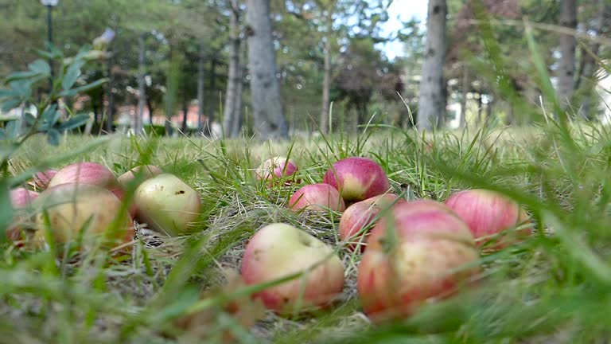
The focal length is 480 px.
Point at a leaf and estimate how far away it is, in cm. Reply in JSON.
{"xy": [83, 87], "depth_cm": 30.8}
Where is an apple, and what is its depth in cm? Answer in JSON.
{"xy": [414, 260], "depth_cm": 22.3}
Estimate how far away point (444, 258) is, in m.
0.22
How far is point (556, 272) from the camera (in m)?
0.23
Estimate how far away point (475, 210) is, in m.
0.29
